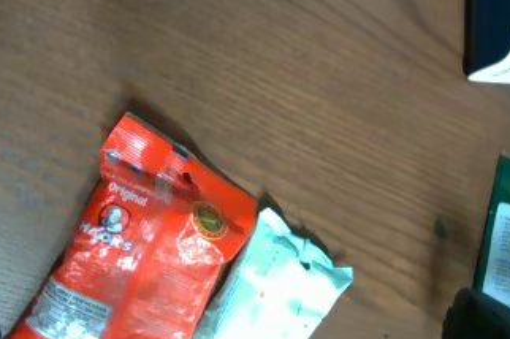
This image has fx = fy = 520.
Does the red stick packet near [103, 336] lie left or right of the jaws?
My answer: left.
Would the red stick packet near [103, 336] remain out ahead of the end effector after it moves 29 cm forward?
no
